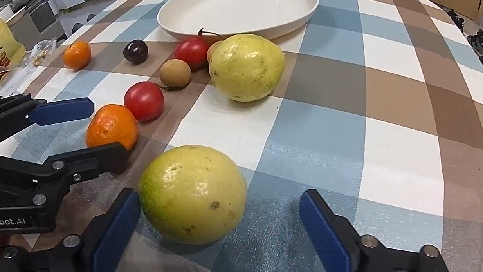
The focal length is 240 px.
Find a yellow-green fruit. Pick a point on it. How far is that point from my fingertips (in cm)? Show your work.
Where the fingertips would meet: at (221, 197), depth ≈ 12.9 cm
Yellow-green fruit: at (194, 193), depth ≈ 10.1 cm
Forward = object depth - fingertip depth = 10.1 - 12.9 = -2.8 cm
Right of the fingertips ≈ -1.2 cm
Down from the fingertips ≈ -1.0 cm
Straight-line distance = √(forward² + right² + down²) = √((-2.8)² + (-1.2)² + (-1.0)²) = 3.2 cm
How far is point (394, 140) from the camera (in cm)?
14.9
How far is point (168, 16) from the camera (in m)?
0.29
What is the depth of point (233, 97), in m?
0.18
